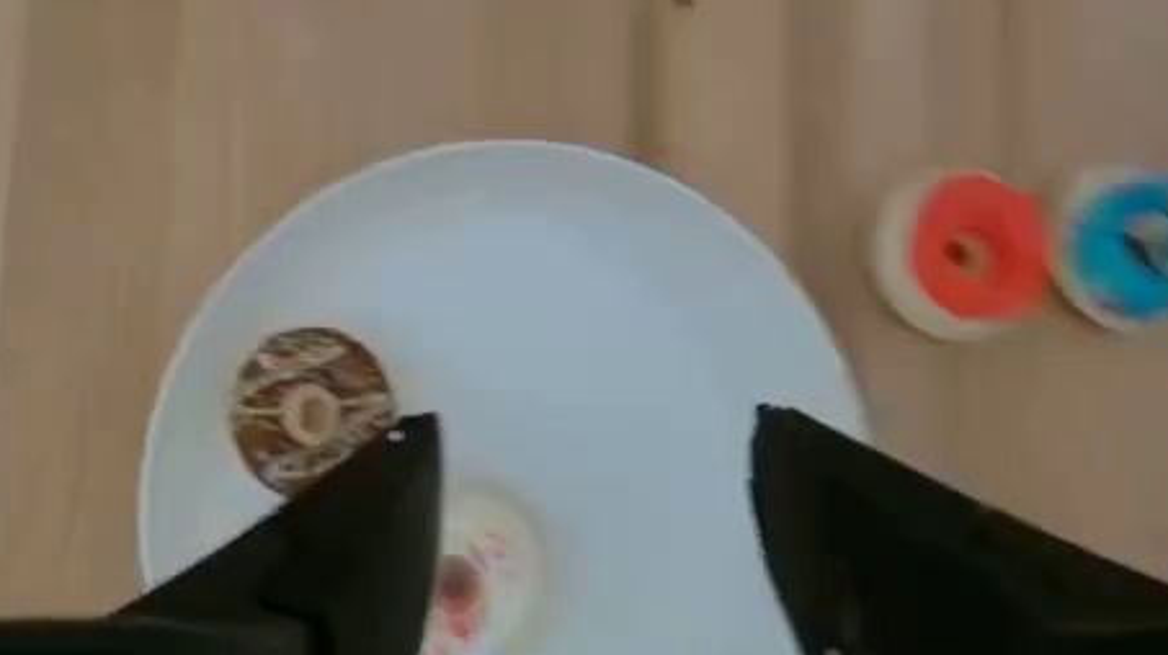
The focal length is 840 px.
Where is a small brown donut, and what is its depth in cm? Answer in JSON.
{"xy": [313, 406], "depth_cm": 22.4}
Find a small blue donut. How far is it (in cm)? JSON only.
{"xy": [1143, 246], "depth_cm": 24.1}
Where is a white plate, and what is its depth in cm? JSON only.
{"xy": [584, 318], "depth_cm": 24.2}
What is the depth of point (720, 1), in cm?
25.9
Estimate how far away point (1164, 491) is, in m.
0.249
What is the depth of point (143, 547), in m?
0.215
